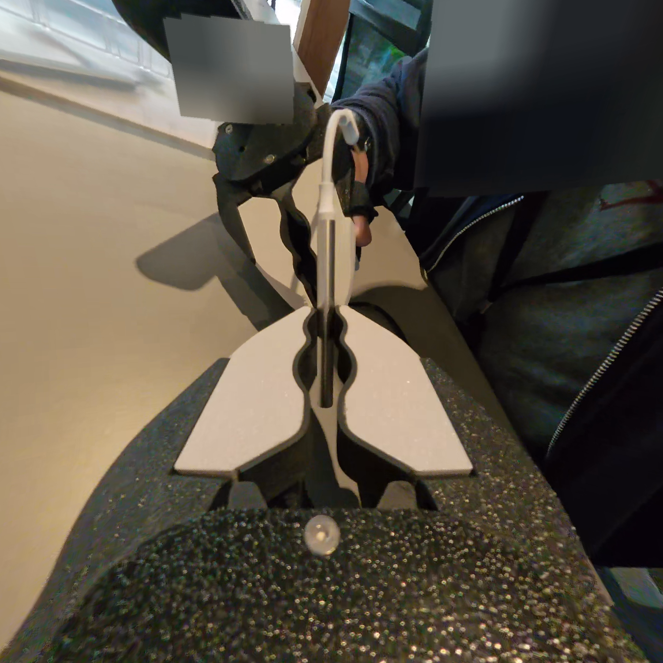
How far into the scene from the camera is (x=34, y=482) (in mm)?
114

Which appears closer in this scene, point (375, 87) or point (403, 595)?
point (403, 595)

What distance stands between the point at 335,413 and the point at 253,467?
0.133 m

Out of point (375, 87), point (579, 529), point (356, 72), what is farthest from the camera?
point (356, 72)

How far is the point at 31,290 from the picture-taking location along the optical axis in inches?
6.23

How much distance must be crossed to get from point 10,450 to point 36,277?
0.099 metres

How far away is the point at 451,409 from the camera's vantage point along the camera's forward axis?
0.076m

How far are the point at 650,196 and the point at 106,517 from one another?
0.307 meters

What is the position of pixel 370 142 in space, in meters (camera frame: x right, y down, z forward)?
(0.035, -0.173, 0.273)

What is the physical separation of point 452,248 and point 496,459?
31.3cm

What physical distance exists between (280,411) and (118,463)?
0.036 meters

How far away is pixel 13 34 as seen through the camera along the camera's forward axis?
0.772 feet

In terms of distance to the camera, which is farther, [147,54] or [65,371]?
[147,54]

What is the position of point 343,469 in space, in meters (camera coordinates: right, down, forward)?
(0.003, 0.035, 0.075)

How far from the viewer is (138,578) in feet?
0.141

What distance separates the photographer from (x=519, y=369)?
10.28 inches

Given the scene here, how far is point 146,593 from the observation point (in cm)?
4.1

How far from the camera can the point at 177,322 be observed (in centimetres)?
18.3

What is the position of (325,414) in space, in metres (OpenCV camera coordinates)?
(-0.004, 0.053, 0.188)

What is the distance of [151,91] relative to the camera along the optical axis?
34.8 centimetres

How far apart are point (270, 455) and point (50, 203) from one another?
0.249m

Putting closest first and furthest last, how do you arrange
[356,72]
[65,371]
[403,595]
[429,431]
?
1. [403,595]
2. [429,431]
3. [65,371]
4. [356,72]

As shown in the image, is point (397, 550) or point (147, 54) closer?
point (397, 550)
